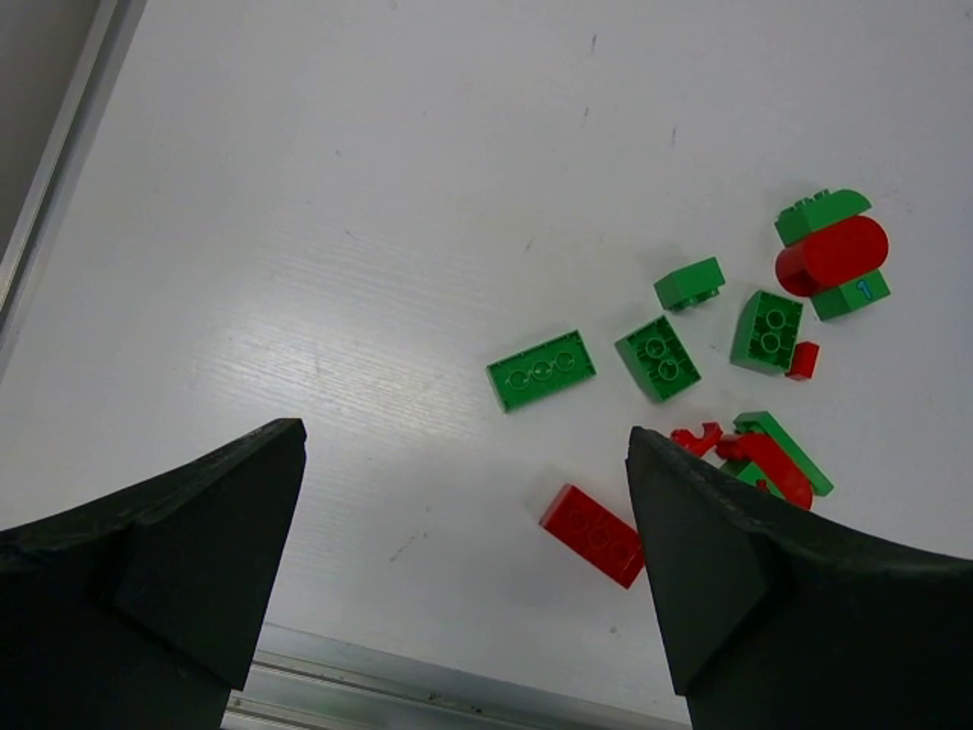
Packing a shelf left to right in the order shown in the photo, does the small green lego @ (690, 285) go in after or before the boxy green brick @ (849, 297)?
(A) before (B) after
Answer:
A
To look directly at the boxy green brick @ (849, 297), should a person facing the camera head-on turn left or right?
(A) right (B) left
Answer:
B
